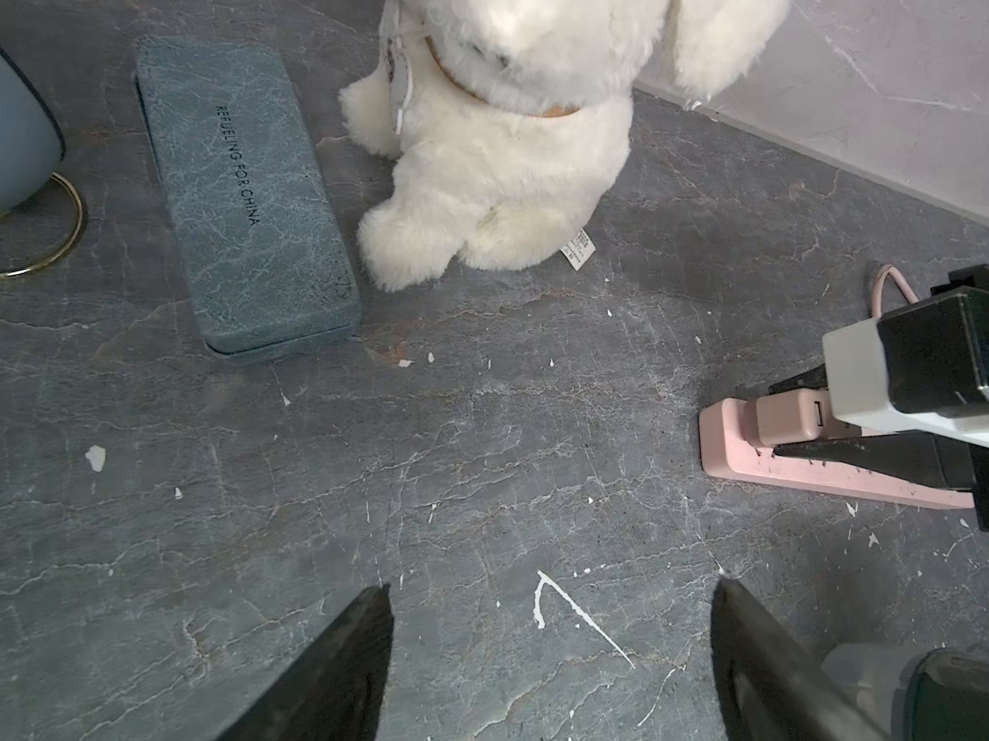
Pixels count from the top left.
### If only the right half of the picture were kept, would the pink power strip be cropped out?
no

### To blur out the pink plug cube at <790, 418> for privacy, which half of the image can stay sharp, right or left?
left

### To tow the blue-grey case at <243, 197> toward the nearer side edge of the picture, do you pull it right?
no

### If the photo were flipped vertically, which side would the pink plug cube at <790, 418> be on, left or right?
right

